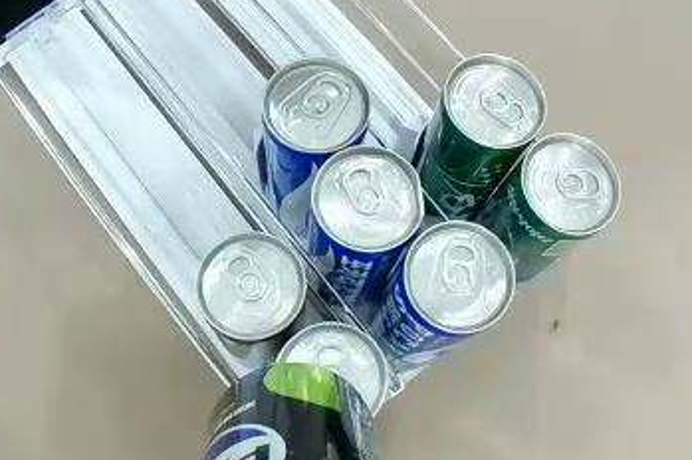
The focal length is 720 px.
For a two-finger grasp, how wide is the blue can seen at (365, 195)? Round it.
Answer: roughly 0.05 meters
